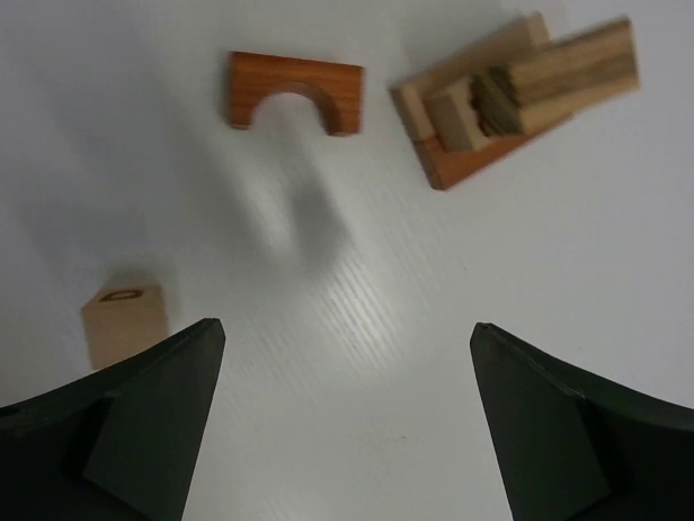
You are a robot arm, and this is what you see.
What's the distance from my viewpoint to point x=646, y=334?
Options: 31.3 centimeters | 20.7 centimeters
31.3 centimeters
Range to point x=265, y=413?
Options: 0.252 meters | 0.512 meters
0.252 meters
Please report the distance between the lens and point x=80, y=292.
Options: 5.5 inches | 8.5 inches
8.5 inches
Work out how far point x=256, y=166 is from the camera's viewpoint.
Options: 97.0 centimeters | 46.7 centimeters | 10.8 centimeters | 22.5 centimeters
22.5 centimeters
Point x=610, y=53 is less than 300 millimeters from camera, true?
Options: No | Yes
Yes
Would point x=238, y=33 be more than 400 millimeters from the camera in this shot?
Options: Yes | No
No
